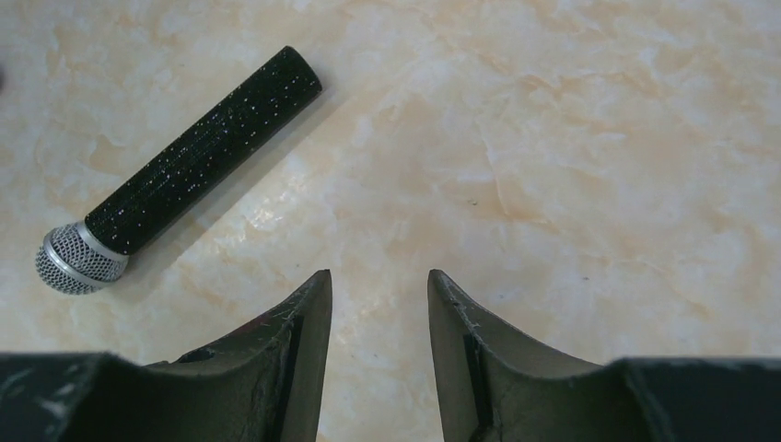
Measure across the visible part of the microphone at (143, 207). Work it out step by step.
Real size: about 22.6 cm
Edges: (47, 284), (315, 73)
Size in pixels = sqrt((315 - 47)^2 + (284 - 73)^2) = 341 px
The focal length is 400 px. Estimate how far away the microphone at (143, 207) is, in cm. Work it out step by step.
Distance from the camera = focal length * real size / size in pixels = 400 * 22.6 / 341 = 26.5 cm
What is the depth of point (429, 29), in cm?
30.5
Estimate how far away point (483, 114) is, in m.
0.29
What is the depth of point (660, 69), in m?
0.28
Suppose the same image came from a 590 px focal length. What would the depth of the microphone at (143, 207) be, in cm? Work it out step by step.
Distance from the camera = focal length * real size / size in pixels = 590 * 22.6 / 341 = 39.1 cm
